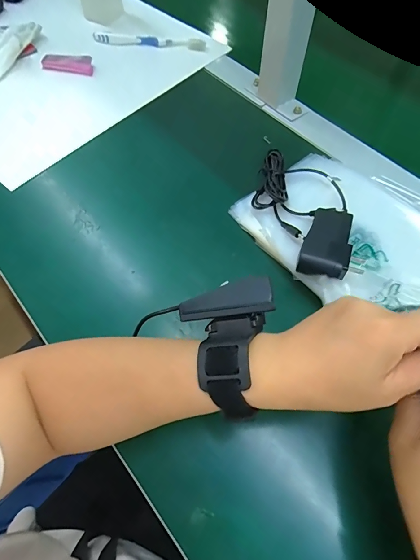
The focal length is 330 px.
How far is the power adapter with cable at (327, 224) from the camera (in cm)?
35.7
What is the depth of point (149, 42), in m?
0.54
